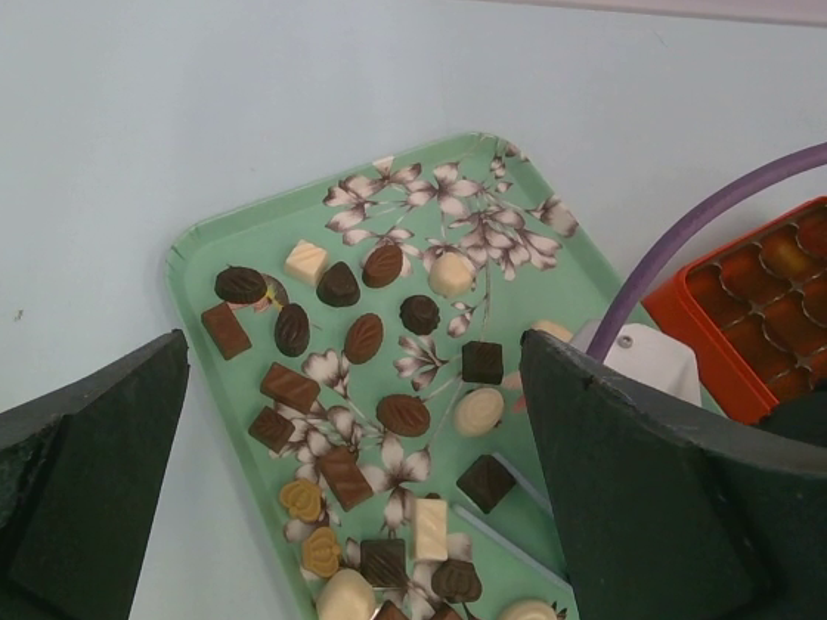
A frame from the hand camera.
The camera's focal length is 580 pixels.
Suppose the right side of the image were blacked out. Would the chocolate @ [217, 319] be hidden?
Answer: no
Are both of these false from the camera's view: 'the chocolate @ [217, 319] is left of the gripper' and 'the gripper is right of the chocolate @ [217, 319]'?
Answer: no
